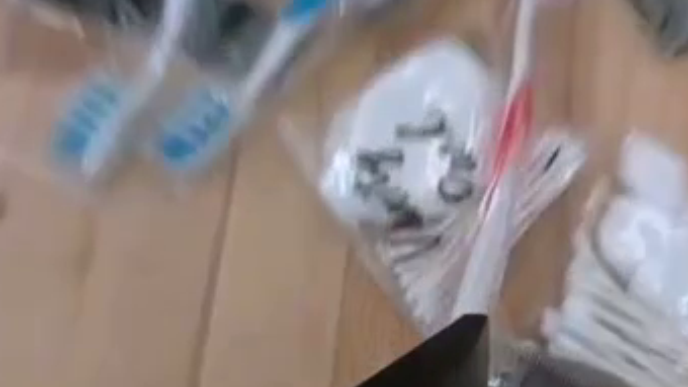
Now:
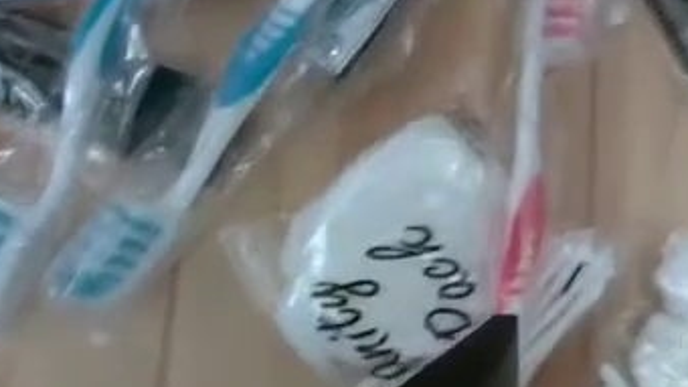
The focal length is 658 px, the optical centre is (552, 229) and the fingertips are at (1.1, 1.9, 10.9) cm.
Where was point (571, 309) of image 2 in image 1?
[551, 185]
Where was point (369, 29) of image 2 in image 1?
out of view
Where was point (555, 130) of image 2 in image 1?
[542, 55]
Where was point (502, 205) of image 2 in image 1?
[501, 101]
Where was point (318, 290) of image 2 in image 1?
[356, 158]
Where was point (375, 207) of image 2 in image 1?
[402, 100]
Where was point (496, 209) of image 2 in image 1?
[496, 104]
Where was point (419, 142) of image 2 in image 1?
[438, 55]
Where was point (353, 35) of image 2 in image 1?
out of view
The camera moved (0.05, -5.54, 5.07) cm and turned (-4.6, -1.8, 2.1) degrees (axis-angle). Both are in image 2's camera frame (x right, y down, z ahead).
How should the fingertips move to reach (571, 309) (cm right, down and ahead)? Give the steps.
Same point in image 1: (551, 185)
Lens distortion: small
With the camera's turn undone = (551, 185) rotated by (4.6, 1.8, -2.1) degrees = (569, 131)
Disparity in y = 131 - 309 = -178 px
Pixels from centre = 131 - 229 = -98 px
Depth = (focal length * move down - pixels from centre * move ahead) / disparity = (658 * (-5.54) - (-98) * 5.07) / (-178) = (-3645.32 - (-496.86)) / (-178) = -3148.46 / (-178) = 17.7 cm
Right of the camera = (x - centre x) * depth / focal length = (571 - 552) * 17.7 / 658 = 0.5 cm
Down from the camera = (y - centre y) * depth / focal length = (309 - 229) * 17.7 / 658 = 2.2 cm
Offset = (right, down, depth) - fingertips = (0.5, 2.2, 17.7) - (1.1, 1.9, 10.9) = (-0.6, 0.3, 6.8) cm
Is that point where the fingertips would close? no
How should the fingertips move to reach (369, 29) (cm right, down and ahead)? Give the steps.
Same point in image 1: out of view, so can't triangulate
Depth by eye ≈ 18.7 cm
Right of the camera = (x - centre x) * depth / focal length = (369 - 552) * 18.7 / 658 = -5.2 cm
Down from the camera = (y - centre y) * depth / focal length = (29 - 229) * 18.7 / 658 = -5.7 cm
Offset = (right, down, depth) - fingertips = (-5.2, -5.7, 18.7) - (1.1, 1.9, 10.9) = (-6.3, -7.6, 7.8) cm
Is that point where the fingertips would close? no
